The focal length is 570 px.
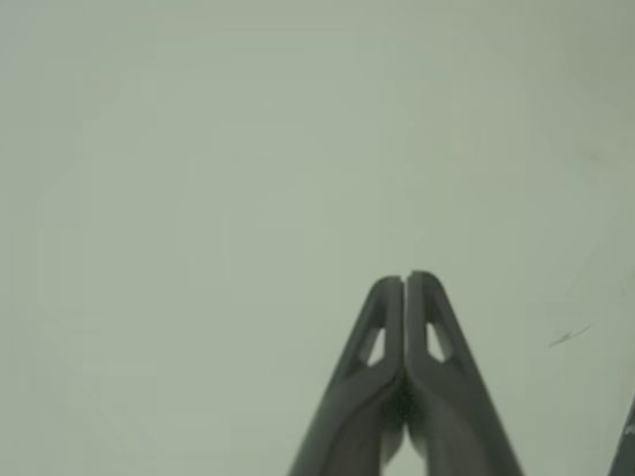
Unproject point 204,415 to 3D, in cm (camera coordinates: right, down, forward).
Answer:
(-14.0, 22.6, 72.7)

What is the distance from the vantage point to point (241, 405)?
72.4 centimetres

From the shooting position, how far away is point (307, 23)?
1.692ft

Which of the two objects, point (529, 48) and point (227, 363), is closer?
point (529, 48)

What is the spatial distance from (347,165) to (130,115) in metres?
0.209

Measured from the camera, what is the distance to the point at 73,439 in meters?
0.733

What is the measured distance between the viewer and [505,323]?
704 millimetres

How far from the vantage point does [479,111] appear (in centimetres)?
55.9

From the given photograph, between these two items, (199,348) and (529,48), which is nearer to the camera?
(529,48)

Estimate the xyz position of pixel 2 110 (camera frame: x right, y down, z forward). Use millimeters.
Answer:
(-268, -109, 520)

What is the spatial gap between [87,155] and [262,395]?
355 millimetres

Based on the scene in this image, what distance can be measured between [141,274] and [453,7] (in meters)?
0.404

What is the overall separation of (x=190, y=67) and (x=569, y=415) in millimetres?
704

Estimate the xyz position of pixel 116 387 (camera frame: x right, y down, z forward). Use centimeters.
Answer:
(-23.3, 17.7, 68.4)

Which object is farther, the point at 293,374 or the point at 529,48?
the point at 293,374

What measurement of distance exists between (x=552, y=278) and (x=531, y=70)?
0.263m

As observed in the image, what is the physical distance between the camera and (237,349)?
691 millimetres

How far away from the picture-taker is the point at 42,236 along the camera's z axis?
583mm

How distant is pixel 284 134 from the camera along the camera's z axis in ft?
1.863

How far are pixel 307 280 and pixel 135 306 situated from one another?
188 mm

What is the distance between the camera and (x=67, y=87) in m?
0.520
